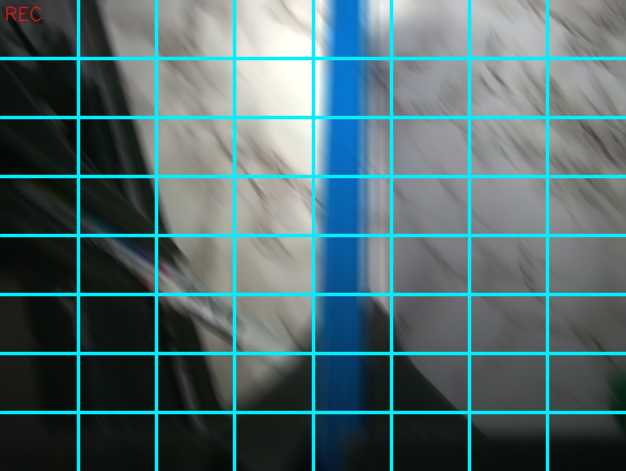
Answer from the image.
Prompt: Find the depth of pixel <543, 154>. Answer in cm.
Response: Estimated at 28.8 centimeters.

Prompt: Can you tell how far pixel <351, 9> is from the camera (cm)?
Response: 10.5 centimeters, roughly.

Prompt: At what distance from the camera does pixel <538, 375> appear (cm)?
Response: That's 26.1 centimeters.

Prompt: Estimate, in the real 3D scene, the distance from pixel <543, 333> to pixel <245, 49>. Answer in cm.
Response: 29.6 centimeters or so.

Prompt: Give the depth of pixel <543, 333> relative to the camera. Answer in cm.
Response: That's 26.5 centimeters.

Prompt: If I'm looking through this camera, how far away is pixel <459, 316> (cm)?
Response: Around 29.2 centimeters.

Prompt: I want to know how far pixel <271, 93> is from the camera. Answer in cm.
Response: 42.2 centimeters, roughly.

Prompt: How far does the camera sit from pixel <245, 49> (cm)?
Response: 45.3 centimeters, roughly.

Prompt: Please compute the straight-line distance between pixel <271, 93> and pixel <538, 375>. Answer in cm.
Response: 25.5 centimeters

